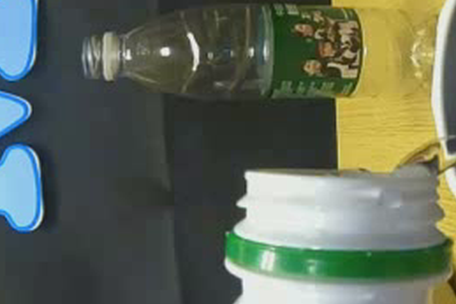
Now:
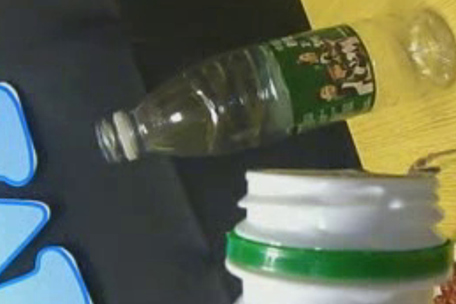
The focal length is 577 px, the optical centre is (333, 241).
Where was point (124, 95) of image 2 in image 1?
[130, 20]
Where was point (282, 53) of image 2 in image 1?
[280, 19]
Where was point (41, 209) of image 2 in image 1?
[22, 107]
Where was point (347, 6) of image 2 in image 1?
out of view
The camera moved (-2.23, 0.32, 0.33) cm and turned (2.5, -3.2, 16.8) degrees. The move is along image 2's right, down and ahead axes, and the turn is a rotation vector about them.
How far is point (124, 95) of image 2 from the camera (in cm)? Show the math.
Match in image 1: (130, 20)
Lens distortion: too large to triangulate
Depth by eye ≈ 61.6 cm
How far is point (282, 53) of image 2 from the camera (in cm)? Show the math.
Match in image 1: (280, 19)
Lens distortion: too large to triangulate
Depth by eye ≈ 29.9 cm
